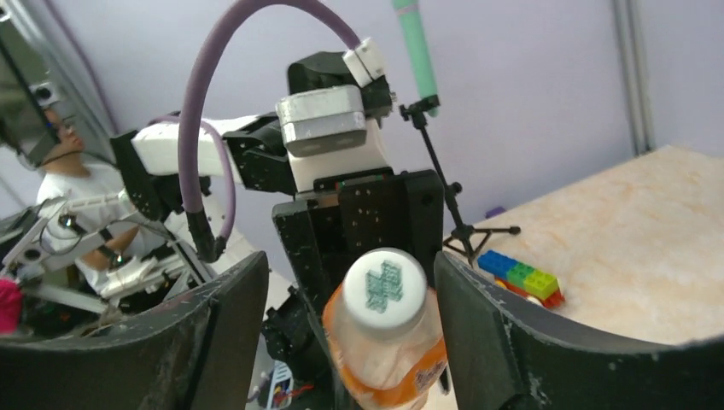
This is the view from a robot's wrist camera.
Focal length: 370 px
Which side edge, right or left, could the green cube located at (541,282) reach only after the longer sideways trip?
(1) left
(2) right
(1)
If the camera photo were rotated 180 degrees, which side of the green cube located at (541,282) would the white cap located at (385,282) appear on: right or left?
(1) left
(2) right
(2)
In a camera coordinate system whose z axis points into the scene, would the green cube located at (541,282) sit at a lower z than the white cap located at (385,282)?
(1) yes
(2) no
(2)
